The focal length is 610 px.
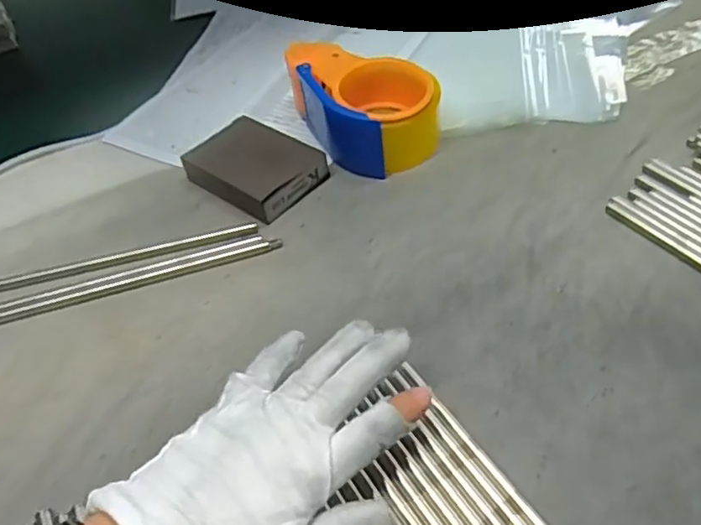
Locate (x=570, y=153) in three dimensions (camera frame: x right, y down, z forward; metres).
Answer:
(0.171, -0.085, 0.471)

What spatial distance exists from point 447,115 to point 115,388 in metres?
0.330

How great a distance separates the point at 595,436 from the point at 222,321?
23.4cm

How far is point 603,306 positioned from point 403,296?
0.406 ft

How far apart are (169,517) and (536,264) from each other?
0.268 meters

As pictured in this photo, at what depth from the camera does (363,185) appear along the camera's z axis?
48.0 cm

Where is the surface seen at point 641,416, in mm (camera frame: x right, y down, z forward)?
(154, 81, 318)

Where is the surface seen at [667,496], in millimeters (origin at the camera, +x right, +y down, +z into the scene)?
(153, 113, 290)

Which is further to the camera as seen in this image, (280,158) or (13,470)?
(280,158)

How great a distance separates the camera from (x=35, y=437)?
1.170 feet

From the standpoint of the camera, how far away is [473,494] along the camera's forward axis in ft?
0.970

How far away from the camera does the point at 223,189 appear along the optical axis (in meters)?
0.480

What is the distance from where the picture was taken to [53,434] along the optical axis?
35.7cm

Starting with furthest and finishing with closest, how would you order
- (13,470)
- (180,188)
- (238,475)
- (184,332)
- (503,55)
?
1. (503,55)
2. (180,188)
3. (184,332)
4. (13,470)
5. (238,475)

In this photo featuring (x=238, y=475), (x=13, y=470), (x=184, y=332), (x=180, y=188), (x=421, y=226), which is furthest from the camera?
(x=180, y=188)

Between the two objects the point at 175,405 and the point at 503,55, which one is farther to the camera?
the point at 503,55

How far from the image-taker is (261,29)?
701 mm

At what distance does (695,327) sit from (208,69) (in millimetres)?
508

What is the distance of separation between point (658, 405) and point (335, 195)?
0.267 metres

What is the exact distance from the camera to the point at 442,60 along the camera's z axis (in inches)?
22.75

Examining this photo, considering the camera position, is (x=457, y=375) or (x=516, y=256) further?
(x=516, y=256)

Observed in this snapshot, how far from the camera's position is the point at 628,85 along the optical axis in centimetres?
53.7

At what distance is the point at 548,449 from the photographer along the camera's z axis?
0.312 meters
